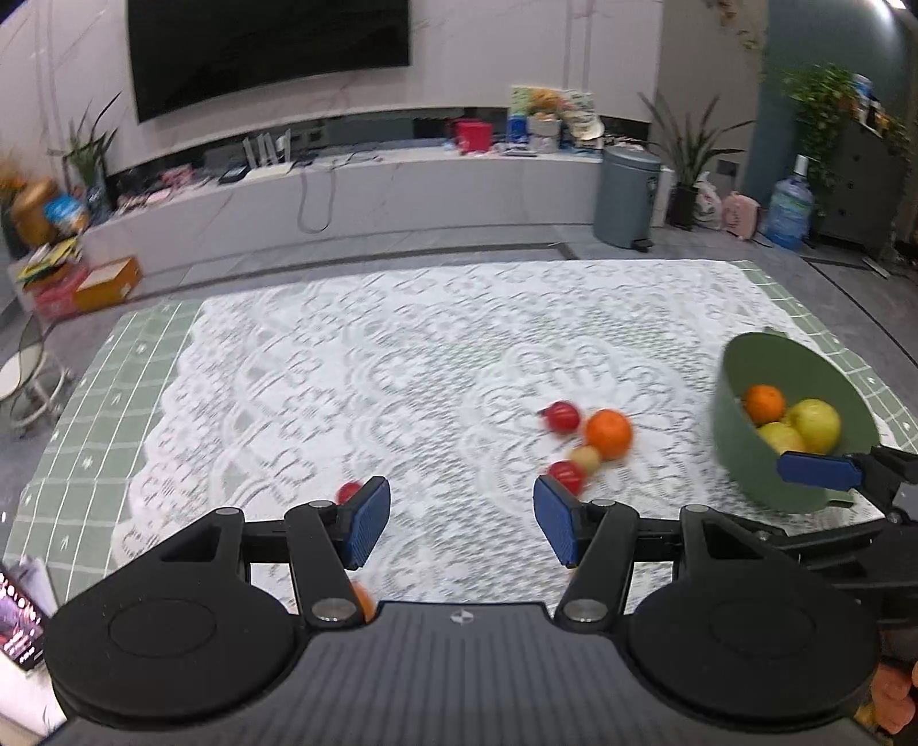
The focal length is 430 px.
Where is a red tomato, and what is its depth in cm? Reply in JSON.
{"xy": [578, 477], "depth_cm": 31.6}
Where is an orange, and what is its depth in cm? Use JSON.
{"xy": [607, 431], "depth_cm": 33.8}
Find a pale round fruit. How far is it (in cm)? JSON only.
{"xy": [789, 436], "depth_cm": 29.4}
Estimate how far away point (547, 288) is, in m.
0.568
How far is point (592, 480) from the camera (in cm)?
34.1
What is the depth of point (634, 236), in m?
1.626
